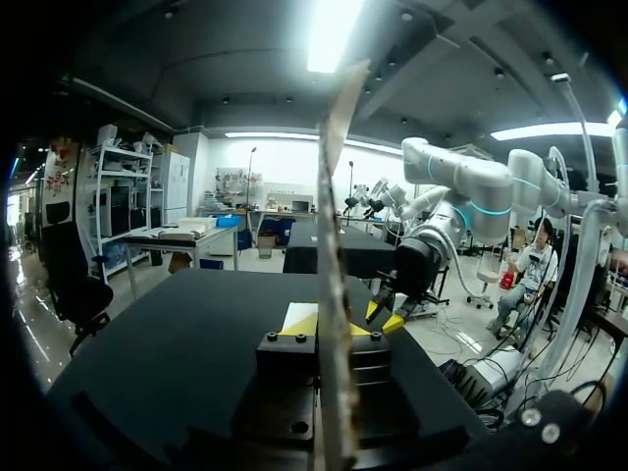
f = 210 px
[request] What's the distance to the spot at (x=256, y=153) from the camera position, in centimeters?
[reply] about 414.9 centimeters
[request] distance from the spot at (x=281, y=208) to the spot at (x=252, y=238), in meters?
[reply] about 0.863 meters
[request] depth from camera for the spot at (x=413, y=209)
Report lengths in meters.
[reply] about 1.386 meters
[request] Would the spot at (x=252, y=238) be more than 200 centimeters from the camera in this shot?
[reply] yes
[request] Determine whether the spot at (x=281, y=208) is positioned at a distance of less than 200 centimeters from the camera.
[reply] no
